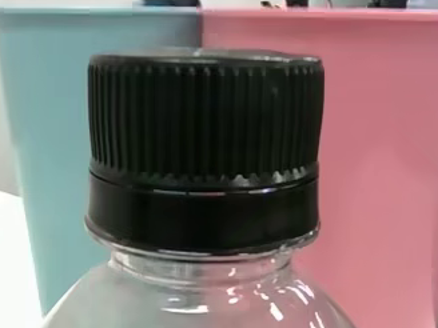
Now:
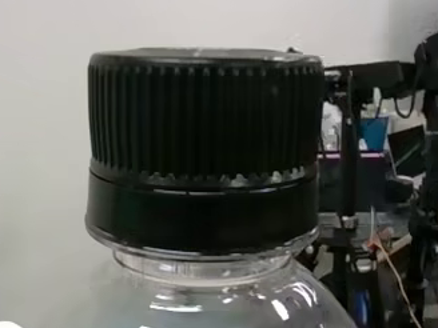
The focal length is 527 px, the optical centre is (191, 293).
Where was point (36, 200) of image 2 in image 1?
out of view
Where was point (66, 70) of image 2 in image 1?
out of view
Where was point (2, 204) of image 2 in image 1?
out of view
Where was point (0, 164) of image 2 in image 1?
out of view
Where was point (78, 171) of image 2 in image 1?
out of view
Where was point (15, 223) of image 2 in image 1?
out of view
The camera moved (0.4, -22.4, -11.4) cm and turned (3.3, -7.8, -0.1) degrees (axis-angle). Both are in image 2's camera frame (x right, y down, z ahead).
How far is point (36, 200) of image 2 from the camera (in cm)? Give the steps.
Match in image 1: out of view, so can't triangulate
Depth by eye ≈ 160.1 cm
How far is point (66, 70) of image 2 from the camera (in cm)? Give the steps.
Match in image 1: out of view, so can't triangulate
Depth by eye ≈ 154.8 cm
